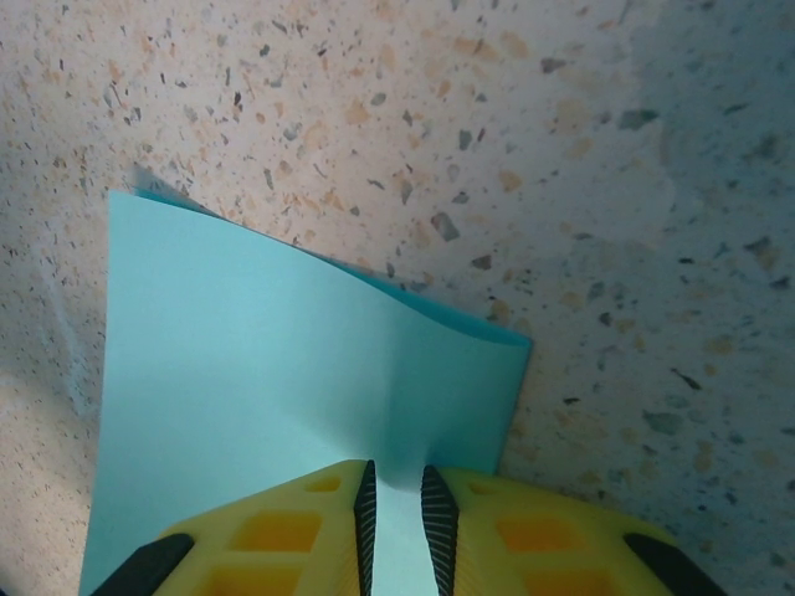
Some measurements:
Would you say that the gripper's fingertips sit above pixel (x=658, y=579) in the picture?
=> Yes.
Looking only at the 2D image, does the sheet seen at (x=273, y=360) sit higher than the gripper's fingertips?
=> Yes.
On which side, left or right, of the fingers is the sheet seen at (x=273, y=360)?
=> Going by the photo, left.
